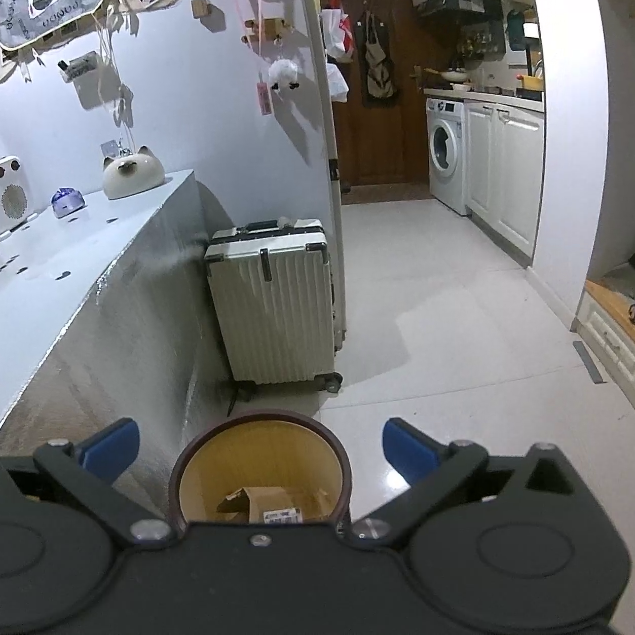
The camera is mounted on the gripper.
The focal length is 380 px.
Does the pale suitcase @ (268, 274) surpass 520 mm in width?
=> No
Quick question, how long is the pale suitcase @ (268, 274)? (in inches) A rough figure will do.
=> 20 in
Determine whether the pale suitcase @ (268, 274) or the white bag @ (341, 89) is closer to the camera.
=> The pale suitcase
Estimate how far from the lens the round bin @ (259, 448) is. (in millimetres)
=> 597 mm
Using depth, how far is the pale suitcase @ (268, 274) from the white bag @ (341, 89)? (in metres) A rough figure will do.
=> 1.94 m
